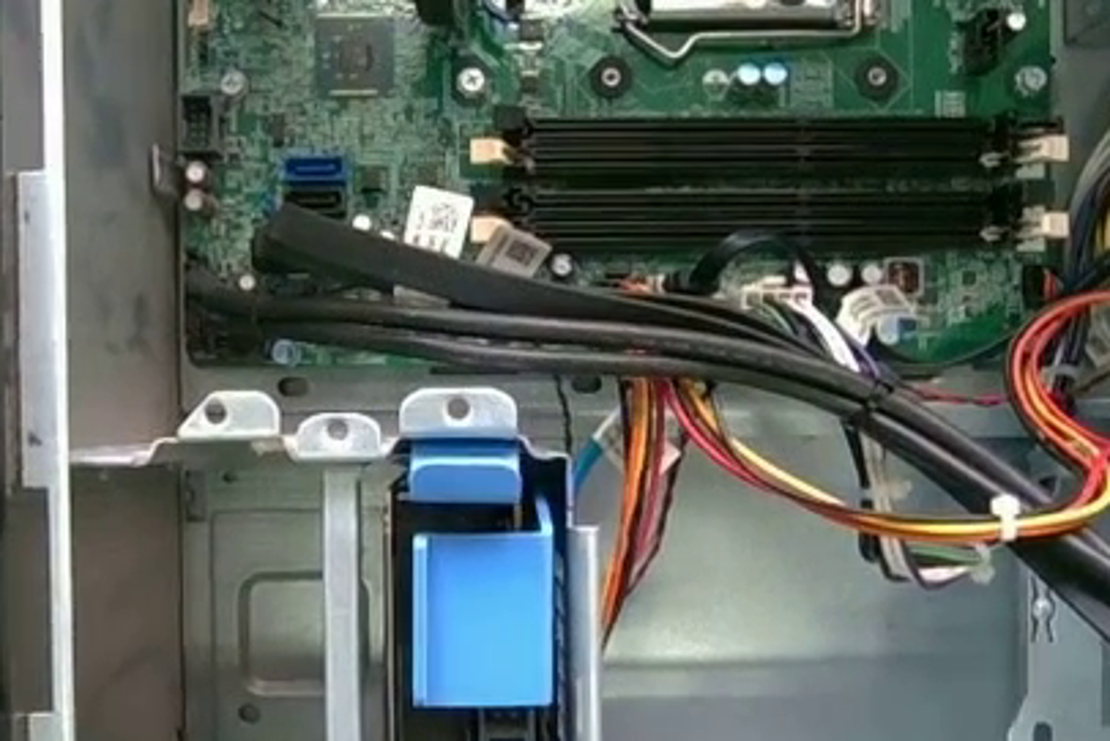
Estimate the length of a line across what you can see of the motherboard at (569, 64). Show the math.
Actual span ≈ 24.6 cm
Edge pixels: (179, 64), (1051, 64)
Span in pixels = 1051 − 179 = 872 px
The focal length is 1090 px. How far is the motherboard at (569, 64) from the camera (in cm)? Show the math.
Depth = focal length × actual span / span in pixels = 1090 × 24.6 / 872 = 30.8 cm
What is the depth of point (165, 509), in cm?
30.0
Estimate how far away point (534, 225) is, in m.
0.295
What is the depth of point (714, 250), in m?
0.272
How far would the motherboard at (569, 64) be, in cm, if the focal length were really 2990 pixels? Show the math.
Depth = focal length × actual span / span in pixels = 2990 × 24.6 / 872 = 84.4 cm
